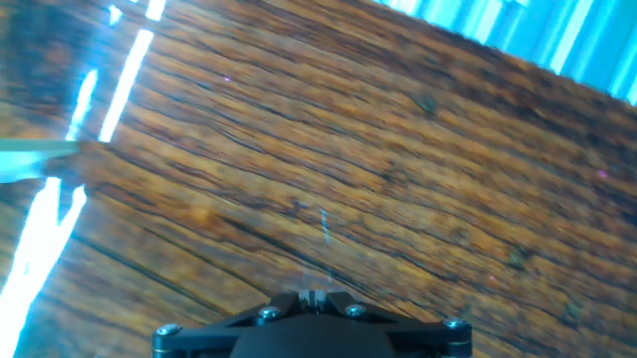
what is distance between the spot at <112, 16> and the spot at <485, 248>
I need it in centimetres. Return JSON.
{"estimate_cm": 45.8}
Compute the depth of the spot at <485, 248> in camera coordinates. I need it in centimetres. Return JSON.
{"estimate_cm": 46.7}
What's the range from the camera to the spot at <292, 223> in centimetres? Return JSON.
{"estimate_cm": 47.9}
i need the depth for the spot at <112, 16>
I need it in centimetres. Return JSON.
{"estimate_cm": 47.5}
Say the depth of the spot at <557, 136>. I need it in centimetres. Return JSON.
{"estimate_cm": 45.5}
